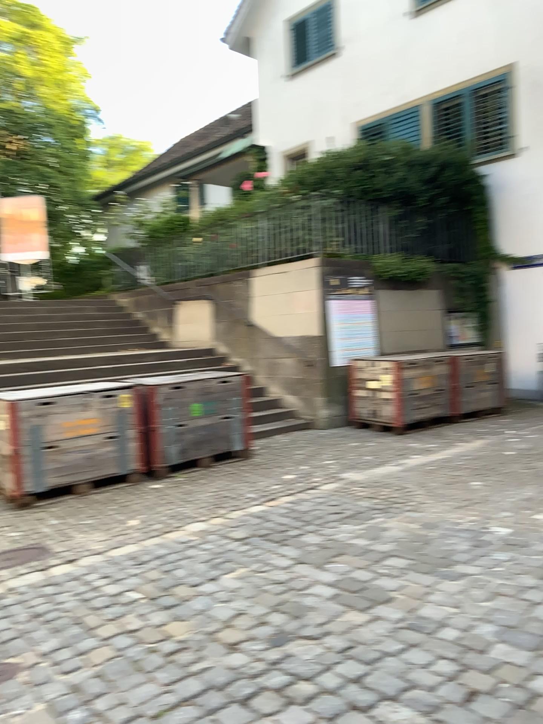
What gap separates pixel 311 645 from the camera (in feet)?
8.49

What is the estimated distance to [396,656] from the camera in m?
2.43

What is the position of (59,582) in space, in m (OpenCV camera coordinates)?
(-1.24, 1.35, 3.55)

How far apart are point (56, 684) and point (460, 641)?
1680mm

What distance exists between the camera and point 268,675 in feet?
7.81

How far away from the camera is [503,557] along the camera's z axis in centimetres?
337

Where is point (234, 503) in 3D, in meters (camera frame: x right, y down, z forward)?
(-0.29, 1.23, 4.96)

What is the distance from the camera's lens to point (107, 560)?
152 inches

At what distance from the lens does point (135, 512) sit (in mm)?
4938

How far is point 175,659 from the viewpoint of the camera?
2596mm

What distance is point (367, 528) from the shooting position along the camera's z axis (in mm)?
4047

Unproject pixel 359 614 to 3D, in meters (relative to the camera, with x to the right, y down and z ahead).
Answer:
(0.42, 1.22, 2.84)

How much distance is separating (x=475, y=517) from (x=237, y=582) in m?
1.76

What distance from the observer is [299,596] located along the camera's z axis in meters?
3.09
